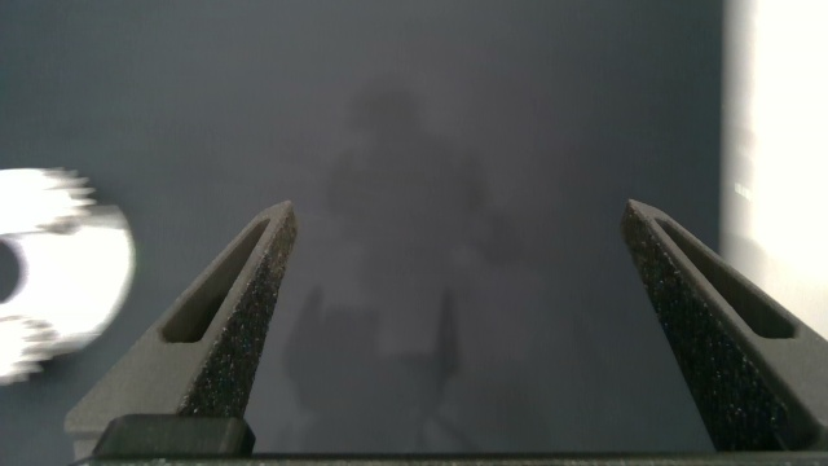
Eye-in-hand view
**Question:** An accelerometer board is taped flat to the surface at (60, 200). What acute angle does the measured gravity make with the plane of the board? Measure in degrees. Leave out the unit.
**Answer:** 82

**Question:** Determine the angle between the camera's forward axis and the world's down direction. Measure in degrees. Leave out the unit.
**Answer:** 10

